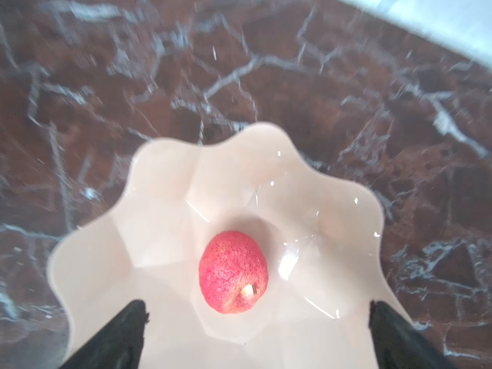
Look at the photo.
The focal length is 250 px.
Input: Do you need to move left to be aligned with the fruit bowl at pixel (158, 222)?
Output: Yes
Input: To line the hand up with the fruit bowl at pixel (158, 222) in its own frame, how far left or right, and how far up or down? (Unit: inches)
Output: left: 3.2 / down: 1.9
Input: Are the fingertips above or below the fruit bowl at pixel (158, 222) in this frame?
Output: Below
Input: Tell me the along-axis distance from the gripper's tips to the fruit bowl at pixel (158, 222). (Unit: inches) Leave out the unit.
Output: 4.5
